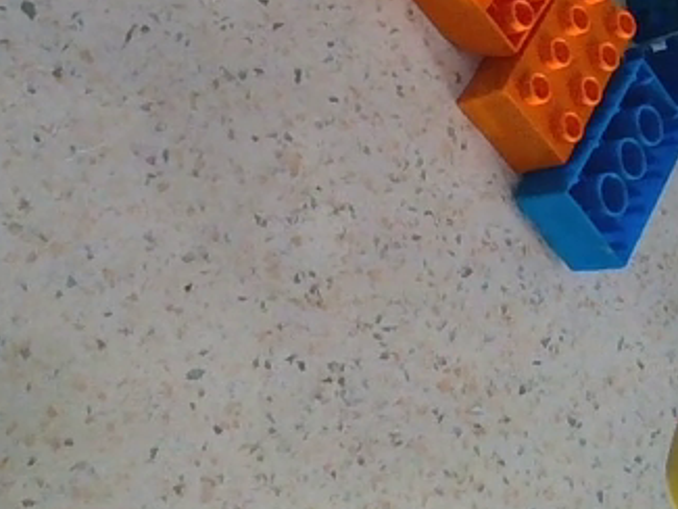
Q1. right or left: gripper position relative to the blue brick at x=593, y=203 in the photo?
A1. Left.

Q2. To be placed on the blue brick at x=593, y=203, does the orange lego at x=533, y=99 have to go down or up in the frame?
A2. Down.

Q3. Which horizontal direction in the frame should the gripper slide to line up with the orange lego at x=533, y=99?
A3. Right.

